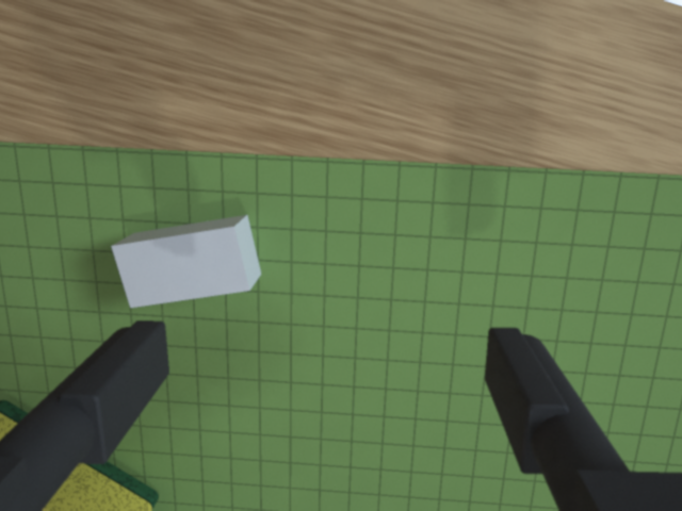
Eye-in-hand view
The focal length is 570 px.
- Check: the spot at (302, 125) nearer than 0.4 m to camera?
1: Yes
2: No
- 1: Yes
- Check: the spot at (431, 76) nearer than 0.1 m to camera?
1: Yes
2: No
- 2: No
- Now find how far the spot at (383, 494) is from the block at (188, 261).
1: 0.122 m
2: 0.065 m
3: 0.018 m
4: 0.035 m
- 1: 0.122 m
